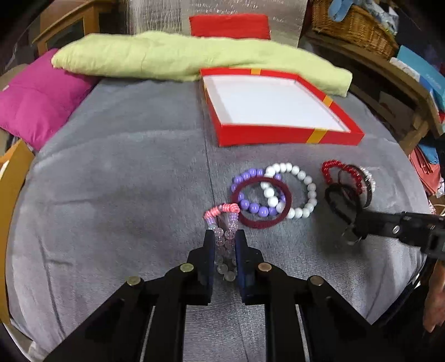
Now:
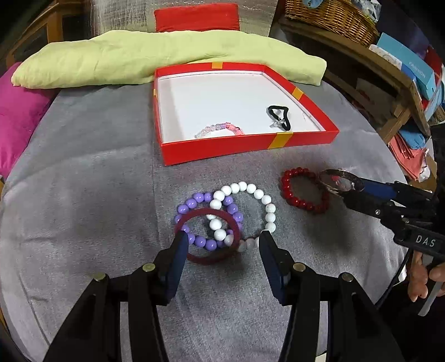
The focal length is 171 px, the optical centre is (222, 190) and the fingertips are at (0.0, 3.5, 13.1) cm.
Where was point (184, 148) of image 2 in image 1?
[238, 131]
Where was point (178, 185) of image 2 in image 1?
[232, 162]
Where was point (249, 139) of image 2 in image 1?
[291, 131]
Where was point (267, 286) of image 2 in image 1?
[310, 256]
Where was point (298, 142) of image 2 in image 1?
[330, 140]
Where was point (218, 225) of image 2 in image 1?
[272, 193]
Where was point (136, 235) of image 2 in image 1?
[190, 199]
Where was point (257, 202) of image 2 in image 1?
[300, 182]
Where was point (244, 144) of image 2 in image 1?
[287, 135]
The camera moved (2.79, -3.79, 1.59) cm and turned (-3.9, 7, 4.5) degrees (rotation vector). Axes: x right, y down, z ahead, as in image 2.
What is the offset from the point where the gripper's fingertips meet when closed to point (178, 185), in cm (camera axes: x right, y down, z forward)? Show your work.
In image 1: (232, 162)
Lens distortion: small
Corrected for the turn = (232, 162) rotated by (3.9, -7, -4.5) degrees = (208, 150)
Shift in y = 150 - 185 = -35 px
Pixels from centre = 150 - 190 = -40 px
Depth = (focal length * move down - pixels from centre * move ahead) / shift = (171 * (-3.79) - (-40) * 1.59) / (-35) = (-648.09 - (-63.6)) / (-35) = -584.49 / (-35) = 16.7 cm
Right of the camera = (x - centre x) * depth / focal length = (178 - 222) * 16.7 / 171 = -4.3 cm
Down from the camera = (y - centre y) * depth / focal length = (185 - 190) * 16.7 / 171 = -0.5 cm
From the fingertips = (right, down, depth) - fingertips = (-4.3, -0.5, 16.7) - (0.0, 3.5, 13.1) = (-4.3, -4.0, 3.6) cm
Between the fingers? no
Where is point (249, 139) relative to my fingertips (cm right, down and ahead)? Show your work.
In image 1: (291, 131)
Lens distortion: too large to triangulate
Depth by eye: about 17.7 cm
Right of the camera: about 2.9 cm
Down from the camera: about -5.5 cm
From the fingertips = (right, down, depth) - fingertips = (2.9, -5.5, 17.7) - (0.0, 3.5, 13.1) = (2.9, -9.0, 4.6) cm
Between the fingers? no
